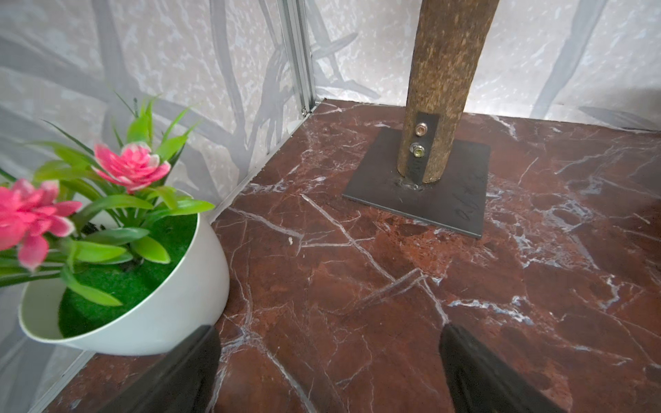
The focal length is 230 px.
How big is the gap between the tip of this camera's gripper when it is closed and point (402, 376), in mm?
95

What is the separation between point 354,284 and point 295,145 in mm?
222

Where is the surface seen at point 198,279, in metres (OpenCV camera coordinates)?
(-0.082, 0.044, 0.146)

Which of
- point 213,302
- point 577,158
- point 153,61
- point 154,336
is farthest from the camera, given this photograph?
point 577,158

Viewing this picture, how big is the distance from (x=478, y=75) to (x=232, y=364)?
45.6 cm

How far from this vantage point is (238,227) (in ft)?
0.84

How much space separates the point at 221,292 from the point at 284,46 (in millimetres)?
392

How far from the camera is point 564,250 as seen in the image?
0.648 feet

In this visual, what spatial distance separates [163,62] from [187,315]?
0.25m

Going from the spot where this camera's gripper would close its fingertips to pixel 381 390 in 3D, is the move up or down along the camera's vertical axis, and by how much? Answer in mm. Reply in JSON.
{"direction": "down", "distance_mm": 62}

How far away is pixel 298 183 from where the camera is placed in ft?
0.96

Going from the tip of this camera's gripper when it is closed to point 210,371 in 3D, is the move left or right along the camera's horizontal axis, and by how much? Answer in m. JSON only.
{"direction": "left", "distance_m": 0.046}

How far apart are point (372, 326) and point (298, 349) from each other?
57 millimetres

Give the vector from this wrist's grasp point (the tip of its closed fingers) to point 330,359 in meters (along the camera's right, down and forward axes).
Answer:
(0.001, 0.053, 0.070)

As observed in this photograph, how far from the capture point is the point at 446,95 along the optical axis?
193 mm

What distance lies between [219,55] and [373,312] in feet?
1.12

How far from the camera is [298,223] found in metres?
0.25

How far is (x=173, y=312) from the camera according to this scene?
135 mm

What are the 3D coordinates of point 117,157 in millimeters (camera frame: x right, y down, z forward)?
(-98, -21, 108)

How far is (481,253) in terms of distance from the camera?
8.01 inches

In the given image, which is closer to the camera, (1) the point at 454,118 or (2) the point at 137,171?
(2) the point at 137,171

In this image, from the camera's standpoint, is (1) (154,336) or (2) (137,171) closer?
(2) (137,171)

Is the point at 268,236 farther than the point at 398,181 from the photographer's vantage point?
No

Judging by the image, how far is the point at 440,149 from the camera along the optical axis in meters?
0.23

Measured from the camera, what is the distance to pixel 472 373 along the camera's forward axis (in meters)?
0.07

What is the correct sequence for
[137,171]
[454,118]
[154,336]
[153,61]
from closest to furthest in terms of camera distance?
[137,171], [154,336], [454,118], [153,61]

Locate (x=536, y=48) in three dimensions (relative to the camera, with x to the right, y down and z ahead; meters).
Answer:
(0.275, -0.194, 0.306)
